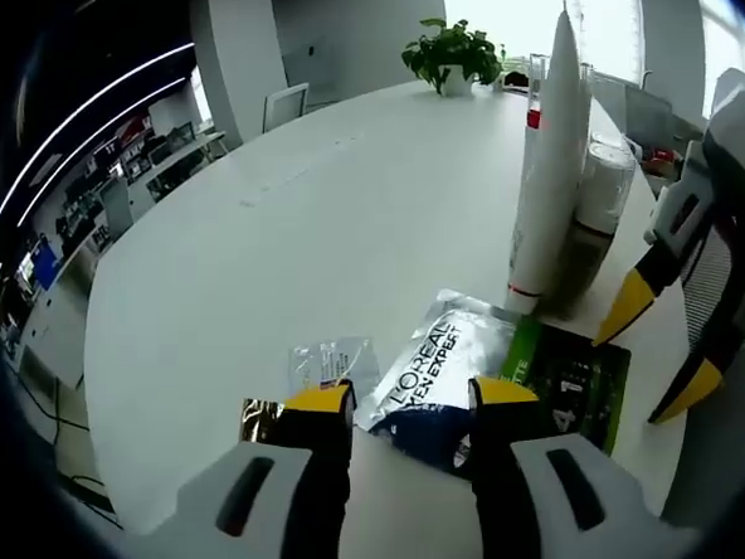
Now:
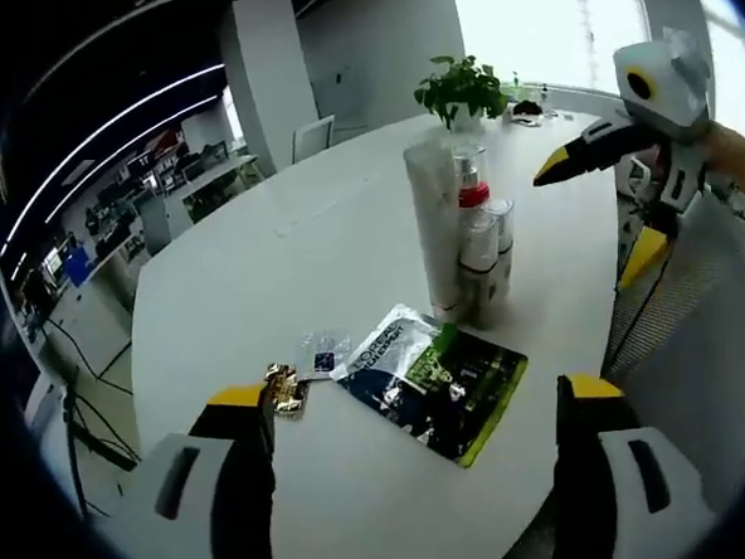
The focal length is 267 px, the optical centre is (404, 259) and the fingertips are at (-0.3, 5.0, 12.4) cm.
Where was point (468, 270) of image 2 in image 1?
[588, 231]
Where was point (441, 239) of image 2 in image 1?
[561, 184]
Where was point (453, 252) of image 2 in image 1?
[569, 205]
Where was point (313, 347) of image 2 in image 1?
[314, 372]
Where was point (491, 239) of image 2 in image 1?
[620, 188]
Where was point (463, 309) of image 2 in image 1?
[549, 291]
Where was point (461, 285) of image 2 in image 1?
[566, 254]
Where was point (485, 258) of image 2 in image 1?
[610, 215]
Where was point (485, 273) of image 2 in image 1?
[609, 237]
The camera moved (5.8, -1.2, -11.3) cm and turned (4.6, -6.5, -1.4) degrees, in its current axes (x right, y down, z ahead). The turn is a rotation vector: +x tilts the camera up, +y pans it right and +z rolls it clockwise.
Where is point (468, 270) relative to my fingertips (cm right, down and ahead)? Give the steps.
Match in image 1: (588, 231)
Lens distortion: too large to triangulate
Estimated depth ≈ 22.0 cm
Right of the camera = (x − centre x) × depth / focal length = (468 − 404) × 22.0 / 267 = 5.3 cm
Down from the camera = (y − centre y) × depth / focal length = (270 − 259) × 22.0 / 267 = 0.9 cm
Offset = (right, down, depth) − fingertips = (5.3, 0.9, 22.0) − (-0.3, 5.0, 12.4) = (5.6, -4.1, 9.6) cm
Would closing now pinch that exact spot? no
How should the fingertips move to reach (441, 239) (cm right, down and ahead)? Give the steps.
Match in image 1: (561, 184)
Lens distortion: too large to triangulate
Estimated depth ≈ 20.5 cm
Right of the camera = (x − centre x) × depth / focal length = (441 − 404) × 20.5 / 267 = 2.8 cm
Down from the camera = (y − centre y) × depth / focal length = (239 − 259) × 20.5 / 267 = -1.5 cm
Offset = (right, down, depth) − fingertips = (2.8, -1.5, 20.5) − (-0.3, 5.0, 12.4) = (3.1, -6.5, 8.1) cm
Would closing now pinch that exact spot? no
